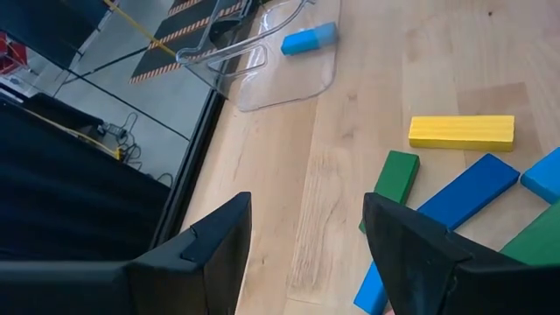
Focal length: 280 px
The yellow block @ x=465, y=132 sits 0.22 metres from the camera.
The real-world distance between the dark blue block @ x=491, y=176 and the green bar @ x=399, y=171 is approximately 0.06 metres.
Ranking the dark blue block @ x=491, y=176 and the green bar @ x=399, y=171 by depth, the farther comes out as the green bar.
To grasp the yellow block @ x=465, y=132, the gripper must open about 0.03 metres.
